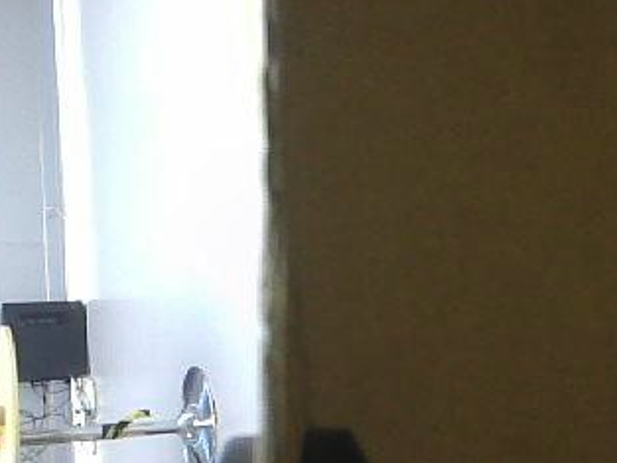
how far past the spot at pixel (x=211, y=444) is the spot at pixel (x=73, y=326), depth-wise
~1.88m.

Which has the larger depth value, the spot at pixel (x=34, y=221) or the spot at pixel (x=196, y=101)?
The spot at pixel (x=34, y=221).

